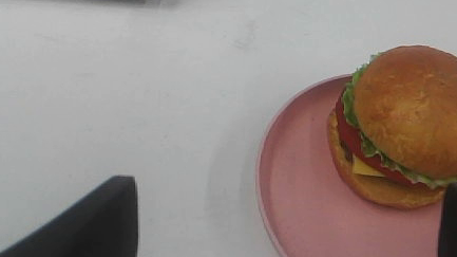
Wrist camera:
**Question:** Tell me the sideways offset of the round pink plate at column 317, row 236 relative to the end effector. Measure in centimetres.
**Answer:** right 1.8

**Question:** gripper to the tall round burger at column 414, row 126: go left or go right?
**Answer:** right

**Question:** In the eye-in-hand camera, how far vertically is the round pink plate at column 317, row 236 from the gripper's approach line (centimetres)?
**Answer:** down 15.3

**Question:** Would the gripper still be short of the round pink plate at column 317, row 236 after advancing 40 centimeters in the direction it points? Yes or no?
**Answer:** No.

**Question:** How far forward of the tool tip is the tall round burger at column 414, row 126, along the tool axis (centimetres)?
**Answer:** 19.2

